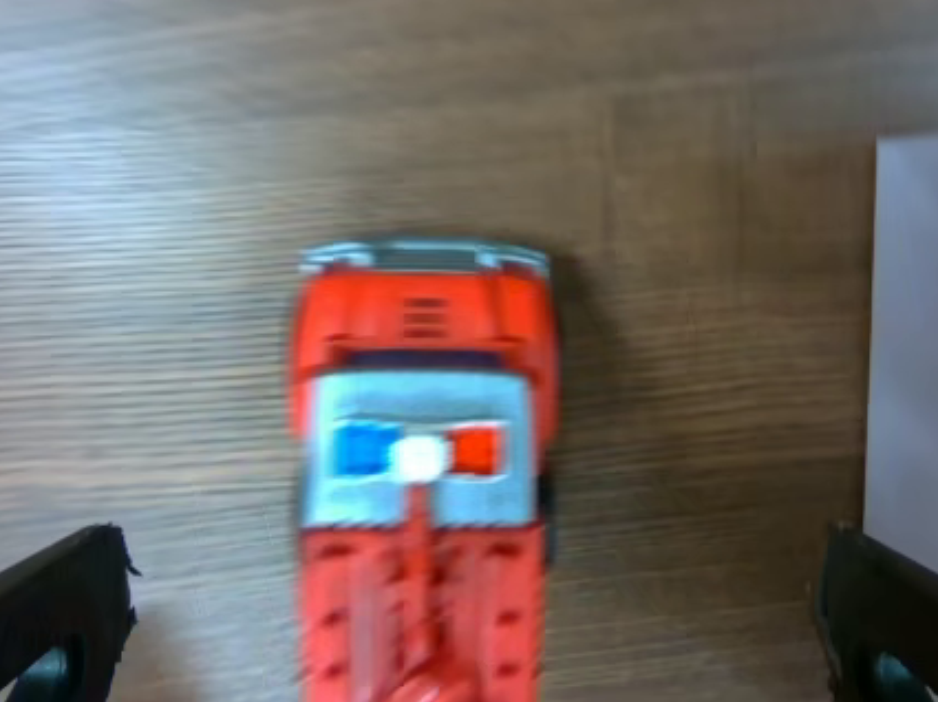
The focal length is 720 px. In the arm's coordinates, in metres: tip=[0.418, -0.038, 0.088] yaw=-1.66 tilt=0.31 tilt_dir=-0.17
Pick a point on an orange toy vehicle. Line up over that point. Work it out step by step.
Orange toy vehicle: pixel (422, 385)
Going straight down, the gripper lands at: (465, 470)
Offset right in the image ≈ -0.007 m
Offset up in the image ≈ 0.014 m
Image right, in the arm's axes = (cos(yaw), sin(yaw)) = (cos(-1.66), sin(-1.66)) = (-0.089, -0.996)
Image up, in the arm's axes = (-sin(yaw), cos(yaw)) = (0.996, -0.089)
Move = offset right × image right + offset up × image up = -0.007 × (-0.089, -0.996) + 0.014 × (0.996, -0.089) = (0.015, 0.006) m
Goal = tip + move = (0.418, -0.038) + (0.015, 0.006) = (0.433, -0.032) m
Distance to move = √(0.015² + 0.006²) = 0.016 m
Already lined up (within 0.02 m)? 0.016 < 0.02, so yes
